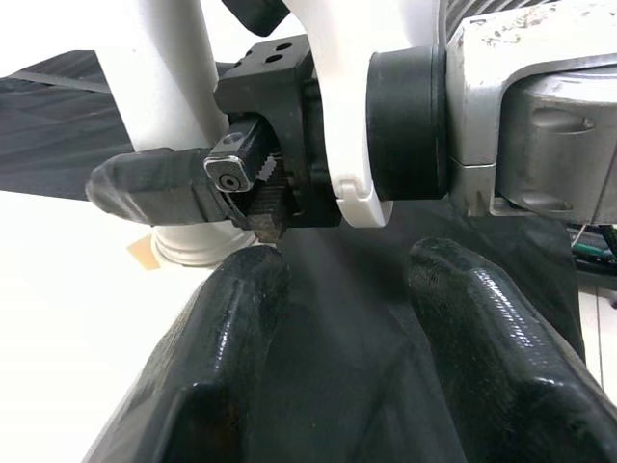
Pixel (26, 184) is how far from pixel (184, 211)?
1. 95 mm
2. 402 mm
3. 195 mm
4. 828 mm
3
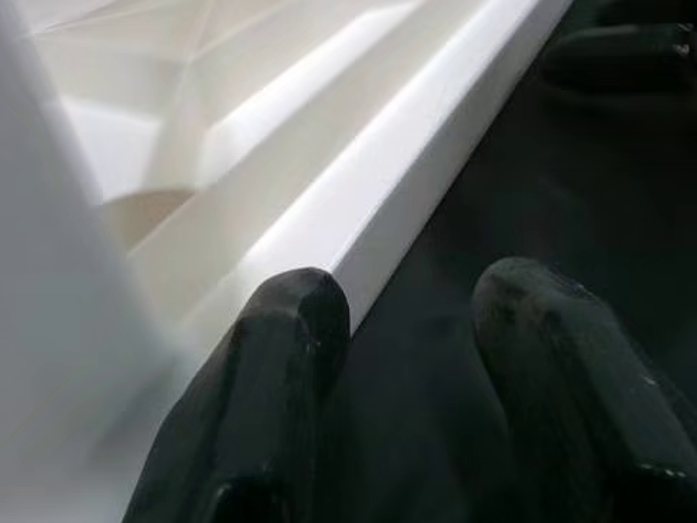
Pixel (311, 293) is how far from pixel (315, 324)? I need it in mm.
6 mm.
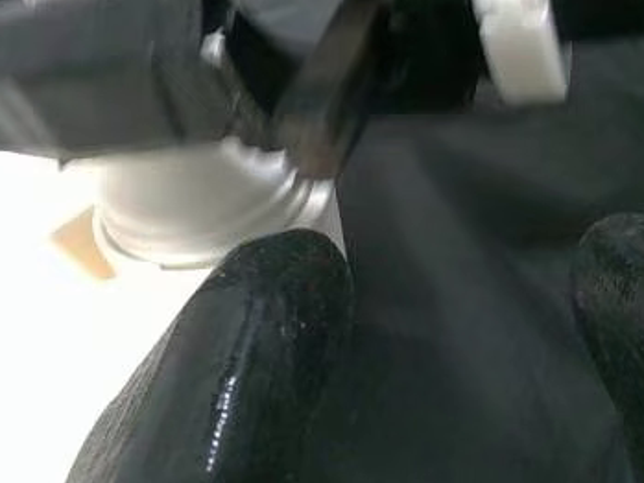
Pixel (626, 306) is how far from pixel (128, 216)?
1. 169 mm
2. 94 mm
2
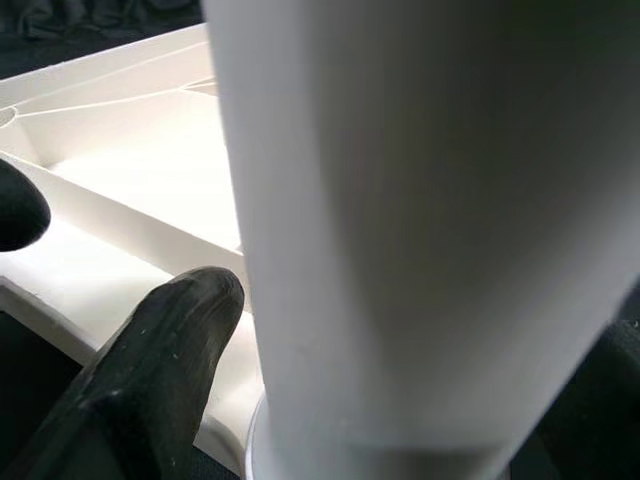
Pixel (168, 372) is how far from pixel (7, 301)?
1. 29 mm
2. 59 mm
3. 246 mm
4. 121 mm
4
